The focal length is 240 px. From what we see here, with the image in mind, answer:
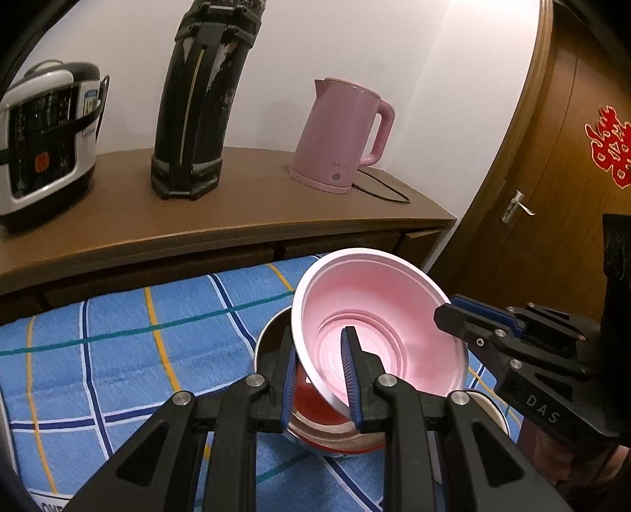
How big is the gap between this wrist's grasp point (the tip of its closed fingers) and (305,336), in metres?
0.009

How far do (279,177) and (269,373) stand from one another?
0.444 metres

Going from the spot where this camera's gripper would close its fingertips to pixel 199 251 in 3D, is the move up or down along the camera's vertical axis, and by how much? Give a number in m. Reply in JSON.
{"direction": "up", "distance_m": 0.058}

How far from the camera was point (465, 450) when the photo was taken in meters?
0.043

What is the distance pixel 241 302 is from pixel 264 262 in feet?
0.337

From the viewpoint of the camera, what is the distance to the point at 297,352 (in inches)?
4.09

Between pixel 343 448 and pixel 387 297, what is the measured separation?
112mm

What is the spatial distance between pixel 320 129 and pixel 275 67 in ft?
0.942

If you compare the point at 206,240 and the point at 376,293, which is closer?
the point at 376,293

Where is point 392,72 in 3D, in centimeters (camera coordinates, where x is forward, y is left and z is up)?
(64.0, -27.5, 72.9)

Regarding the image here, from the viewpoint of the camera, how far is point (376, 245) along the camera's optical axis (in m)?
0.520

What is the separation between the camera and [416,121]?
2.597ft

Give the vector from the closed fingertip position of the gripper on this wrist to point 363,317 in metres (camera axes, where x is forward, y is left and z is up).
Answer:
(0.051, -0.034, -0.001)

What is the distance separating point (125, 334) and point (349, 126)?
479mm

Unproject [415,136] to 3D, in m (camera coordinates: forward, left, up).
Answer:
(0.819, -0.394, 0.542)

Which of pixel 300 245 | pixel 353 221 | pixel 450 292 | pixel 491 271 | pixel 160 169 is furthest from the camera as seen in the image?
pixel 450 292

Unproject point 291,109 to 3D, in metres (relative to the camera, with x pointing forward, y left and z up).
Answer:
(0.582, 0.077, 0.461)

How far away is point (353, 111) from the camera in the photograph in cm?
38.9

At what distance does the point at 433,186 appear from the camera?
2.685 feet

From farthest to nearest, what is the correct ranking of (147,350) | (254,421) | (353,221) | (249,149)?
1. (249,149)
2. (353,221)
3. (147,350)
4. (254,421)

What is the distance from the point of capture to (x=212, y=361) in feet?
0.615

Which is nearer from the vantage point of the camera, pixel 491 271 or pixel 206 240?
pixel 206 240

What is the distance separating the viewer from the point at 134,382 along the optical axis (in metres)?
0.140

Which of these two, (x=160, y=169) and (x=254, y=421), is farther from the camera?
(x=160, y=169)

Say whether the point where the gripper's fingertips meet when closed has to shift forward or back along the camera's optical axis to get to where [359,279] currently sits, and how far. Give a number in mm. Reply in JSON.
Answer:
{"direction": "forward", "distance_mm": 40}

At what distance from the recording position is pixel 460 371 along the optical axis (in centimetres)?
12.5

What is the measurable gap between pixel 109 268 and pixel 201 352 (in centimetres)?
14.8
